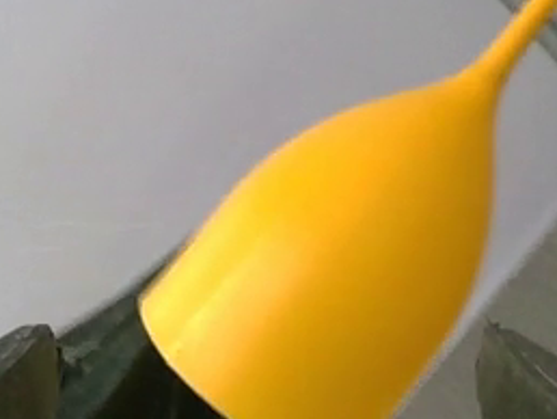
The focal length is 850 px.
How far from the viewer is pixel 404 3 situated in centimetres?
82.5

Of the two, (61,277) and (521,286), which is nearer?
(61,277)

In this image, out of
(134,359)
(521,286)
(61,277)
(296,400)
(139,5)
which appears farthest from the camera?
(521,286)

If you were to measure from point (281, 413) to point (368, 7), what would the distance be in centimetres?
64.7

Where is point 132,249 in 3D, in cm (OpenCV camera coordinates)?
(-14.0, 3.9, 81.7)

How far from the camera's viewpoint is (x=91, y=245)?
0.804 m

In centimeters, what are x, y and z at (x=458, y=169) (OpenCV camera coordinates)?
(4.9, -1.1, 23.2)

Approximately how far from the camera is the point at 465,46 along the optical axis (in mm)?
856

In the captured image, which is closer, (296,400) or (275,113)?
(296,400)

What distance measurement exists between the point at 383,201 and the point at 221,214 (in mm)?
51

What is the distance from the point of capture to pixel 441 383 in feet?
2.835

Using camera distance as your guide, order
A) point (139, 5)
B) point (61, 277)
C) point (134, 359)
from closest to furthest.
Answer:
1. point (134, 359)
2. point (139, 5)
3. point (61, 277)

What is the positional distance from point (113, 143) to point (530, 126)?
0.438m

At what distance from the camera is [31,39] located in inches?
28.95

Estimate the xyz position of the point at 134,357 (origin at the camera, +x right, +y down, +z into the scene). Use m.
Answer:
(-0.045, 0.047, 0.268)

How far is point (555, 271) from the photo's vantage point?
83.9cm

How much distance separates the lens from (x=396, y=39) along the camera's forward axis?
0.833 m

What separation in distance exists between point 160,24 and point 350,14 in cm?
18.2

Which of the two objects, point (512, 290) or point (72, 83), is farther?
point (512, 290)

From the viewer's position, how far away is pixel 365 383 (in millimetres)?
228

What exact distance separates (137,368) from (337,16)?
59.7 centimetres

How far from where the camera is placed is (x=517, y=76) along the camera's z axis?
88.5 cm

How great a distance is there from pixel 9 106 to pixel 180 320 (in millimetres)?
565
